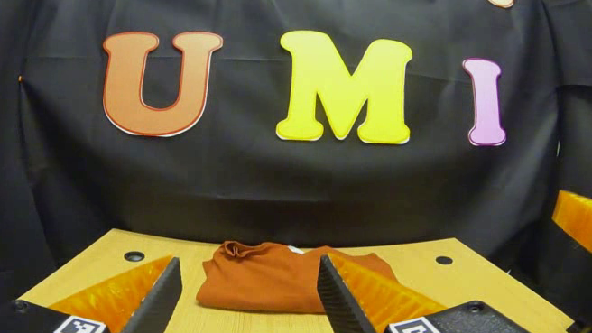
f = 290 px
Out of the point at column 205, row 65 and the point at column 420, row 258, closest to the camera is the point at column 205, row 65.
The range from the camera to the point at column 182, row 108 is 23.8 inches.
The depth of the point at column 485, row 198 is 30.7 inches.
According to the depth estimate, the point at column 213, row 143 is 24.7 inches from the camera.
